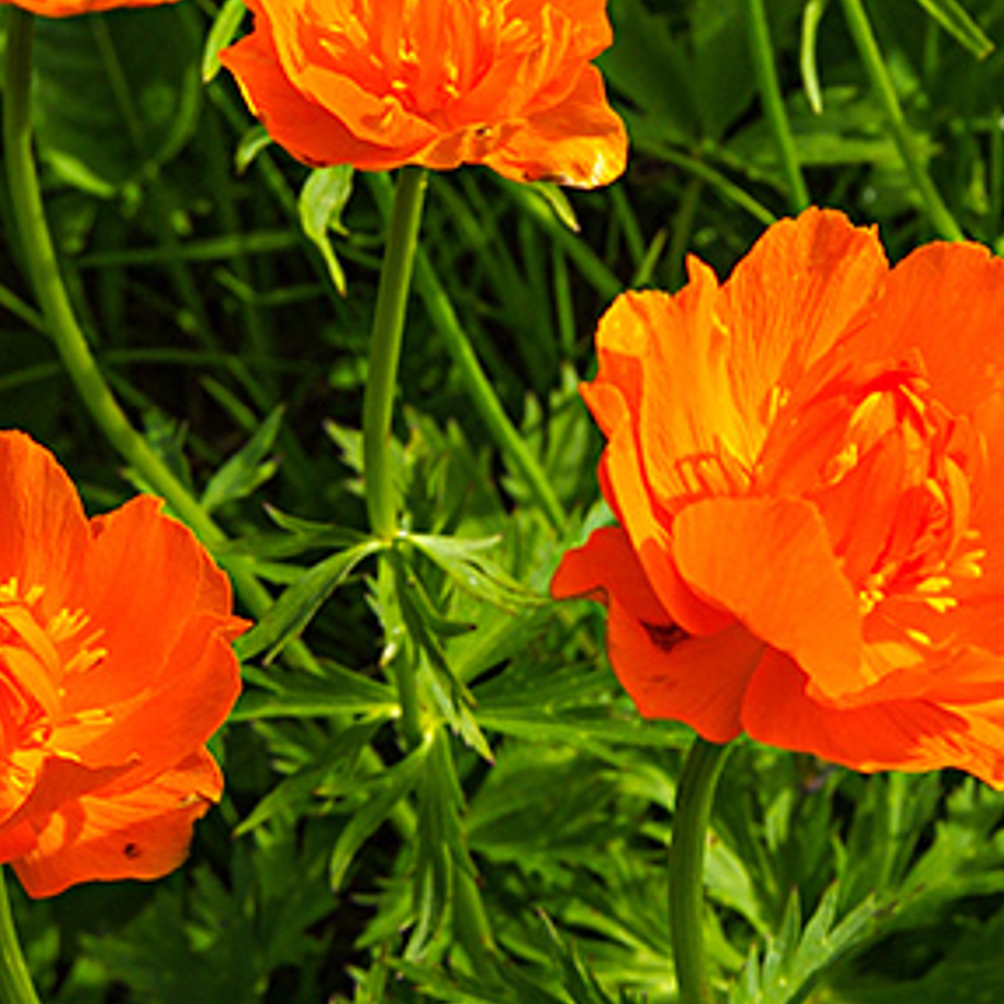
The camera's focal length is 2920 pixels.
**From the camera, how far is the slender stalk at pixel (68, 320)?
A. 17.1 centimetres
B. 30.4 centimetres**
B.

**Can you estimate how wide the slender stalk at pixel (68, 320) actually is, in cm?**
0.3 centimetres

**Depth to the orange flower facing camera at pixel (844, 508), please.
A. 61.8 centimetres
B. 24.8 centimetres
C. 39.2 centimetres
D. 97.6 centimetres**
B.

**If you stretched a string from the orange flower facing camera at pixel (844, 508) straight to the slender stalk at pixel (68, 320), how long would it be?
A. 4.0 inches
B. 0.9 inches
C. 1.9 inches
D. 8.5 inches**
A.

